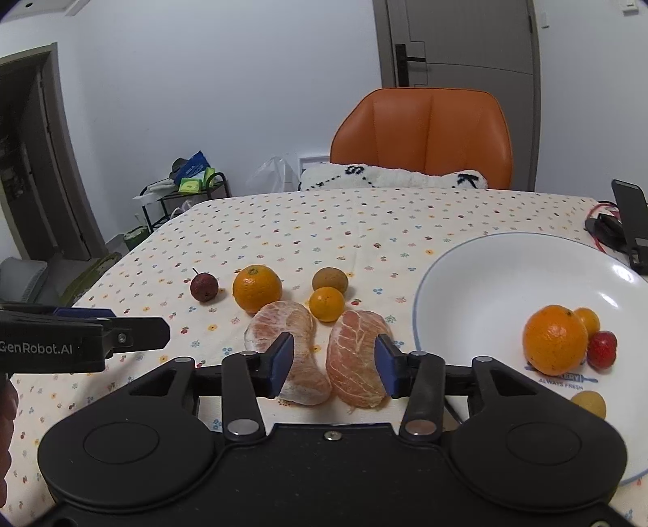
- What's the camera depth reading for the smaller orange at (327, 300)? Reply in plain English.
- Relative to the camera, the smaller orange at (327, 300) sits at a depth of 20.9cm.
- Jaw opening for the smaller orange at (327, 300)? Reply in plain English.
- To grasp the smaller orange at (327, 300), the gripper must open about 2.5cm.
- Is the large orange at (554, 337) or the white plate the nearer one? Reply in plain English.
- Out of the large orange at (554, 337) and the white plate, closest to the camera is the large orange.
